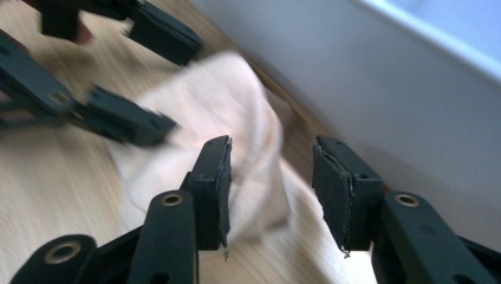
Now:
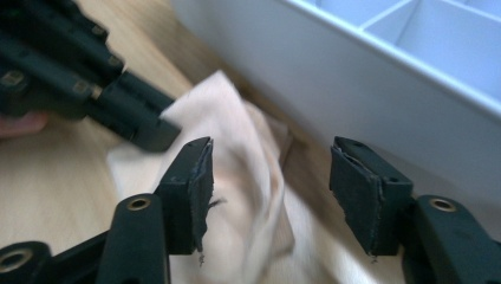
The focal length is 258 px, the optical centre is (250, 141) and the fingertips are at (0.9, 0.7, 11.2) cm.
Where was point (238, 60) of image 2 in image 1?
[243, 40]
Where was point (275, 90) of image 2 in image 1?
[279, 69]
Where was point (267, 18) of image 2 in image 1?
out of view
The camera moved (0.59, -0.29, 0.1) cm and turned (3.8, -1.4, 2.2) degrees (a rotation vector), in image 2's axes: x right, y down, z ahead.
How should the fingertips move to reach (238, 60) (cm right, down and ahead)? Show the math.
Same point in image 1: (243, 40)
Lens distortion: small
Corrected for the turn = (243, 40) rotated by (-3.8, 1.4, -2.2) degrees = (246, 60)
Disparity in x = 246 - 238 = 8 px, too small to triangulate
Depth by eye: about 16.8 cm
Right of the camera = (x - centre x) * depth / focal length = (238 - 250) * 16.8 / 258 = -0.8 cm
Down from the camera = (y - centre y) * depth / focal length = (60 - 141) * 16.8 / 258 = -5.3 cm
Offset = (right, down, depth) - fingertips = (-0.8, -5.3, 16.8) - (0.9, 0.7, 11.2) = (-1.7, -6.0, 5.6) cm
Between the fingers? no
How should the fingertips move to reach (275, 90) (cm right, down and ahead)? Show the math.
Same point in image 1: (279, 69)
Lens distortion: small
Corrected for the turn = (279, 69) rotated by (-3.8, 1.4, -2.2) degrees = (282, 86)
Disparity in x = 282 - 275 = 7 px, too small to triangulate
Depth by eye: about 14.8 cm
Right of the camera = (x - centre x) * depth / focal length = (275 - 250) * 14.8 / 258 = 1.4 cm
Down from the camera = (y - centre y) * depth / focal length = (90 - 141) * 14.8 / 258 = -2.9 cm
Offset = (right, down, depth) - fingertips = (1.4, -2.9, 14.8) - (0.9, 0.7, 11.2) = (0.5, -3.6, 3.6) cm
Between the fingers? no
